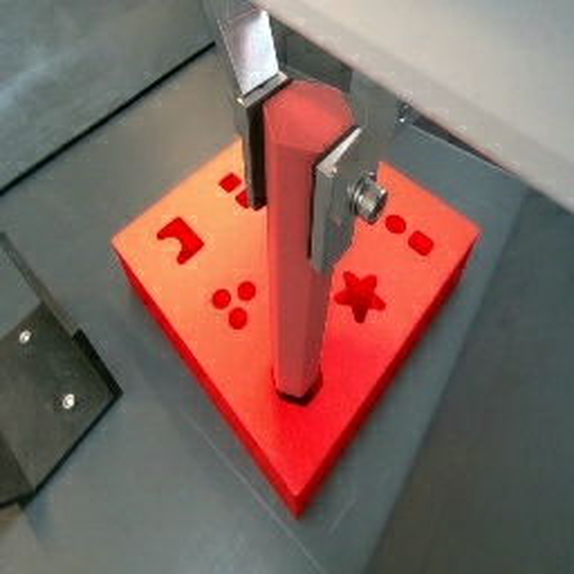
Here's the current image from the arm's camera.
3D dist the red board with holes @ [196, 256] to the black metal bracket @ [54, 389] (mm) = 145
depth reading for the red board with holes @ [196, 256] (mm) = 296
